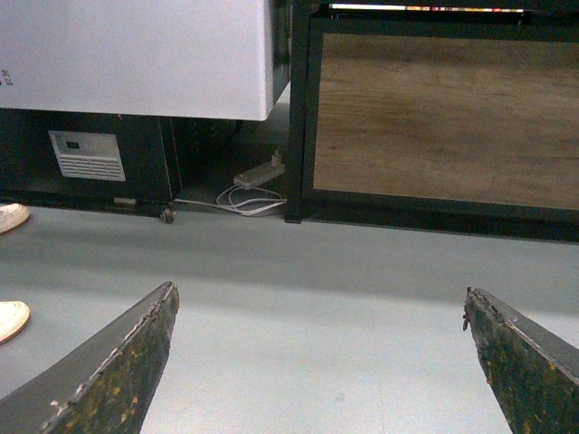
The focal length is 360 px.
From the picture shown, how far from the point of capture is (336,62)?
0.87 m

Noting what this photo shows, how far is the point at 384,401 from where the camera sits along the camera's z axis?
0.64 m

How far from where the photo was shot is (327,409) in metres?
0.63

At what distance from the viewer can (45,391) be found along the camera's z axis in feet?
0.20

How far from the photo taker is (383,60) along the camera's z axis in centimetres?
85.2

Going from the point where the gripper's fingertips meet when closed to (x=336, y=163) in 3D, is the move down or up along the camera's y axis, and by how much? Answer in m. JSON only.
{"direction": "up", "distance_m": 0.179}

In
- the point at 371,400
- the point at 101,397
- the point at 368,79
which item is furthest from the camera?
the point at 368,79

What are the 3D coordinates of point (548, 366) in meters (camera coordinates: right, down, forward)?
(0.052, 0.029, 0.072)

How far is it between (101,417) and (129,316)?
2.1 centimetres

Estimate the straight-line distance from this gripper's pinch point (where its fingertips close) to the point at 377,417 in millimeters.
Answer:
626

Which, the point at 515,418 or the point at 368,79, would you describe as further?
the point at 368,79

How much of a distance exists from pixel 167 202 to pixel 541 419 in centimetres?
112.0

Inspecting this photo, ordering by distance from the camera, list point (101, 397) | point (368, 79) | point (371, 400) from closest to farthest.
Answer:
1. point (101, 397)
2. point (371, 400)
3. point (368, 79)

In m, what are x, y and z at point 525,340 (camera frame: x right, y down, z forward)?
(0.051, 0.026, 0.077)

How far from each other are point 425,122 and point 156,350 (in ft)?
3.09

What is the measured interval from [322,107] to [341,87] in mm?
66

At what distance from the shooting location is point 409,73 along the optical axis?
0.86 m

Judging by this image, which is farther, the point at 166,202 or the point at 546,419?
the point at 166,202

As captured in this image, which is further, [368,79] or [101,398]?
[368,79]

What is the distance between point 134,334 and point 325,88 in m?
0.90

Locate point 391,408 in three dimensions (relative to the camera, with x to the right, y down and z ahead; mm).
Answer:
(180, 331, 633)

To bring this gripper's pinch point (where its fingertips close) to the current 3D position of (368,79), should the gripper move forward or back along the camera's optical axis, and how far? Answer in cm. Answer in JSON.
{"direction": "forward", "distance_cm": 77.5}

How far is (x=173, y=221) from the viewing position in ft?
3.62

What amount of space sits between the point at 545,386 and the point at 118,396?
8.6cm

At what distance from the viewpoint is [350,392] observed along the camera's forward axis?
66.0cm

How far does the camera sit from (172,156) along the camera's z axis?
3.481ft

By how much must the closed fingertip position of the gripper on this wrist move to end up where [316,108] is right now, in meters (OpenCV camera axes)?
(0.059, -0.307, 0.810)
